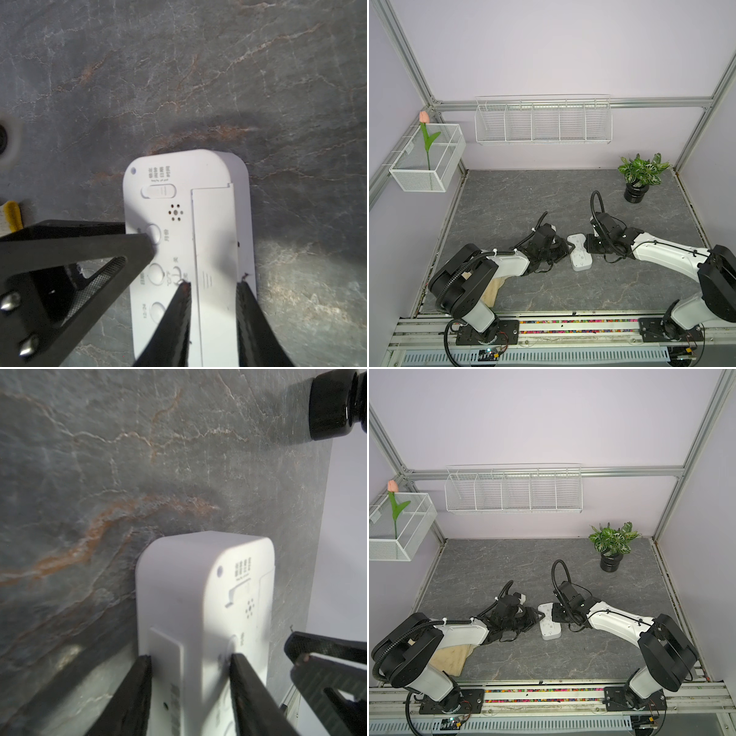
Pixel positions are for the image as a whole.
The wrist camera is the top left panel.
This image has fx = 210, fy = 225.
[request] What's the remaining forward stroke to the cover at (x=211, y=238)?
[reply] Around 2.3 centimeters.
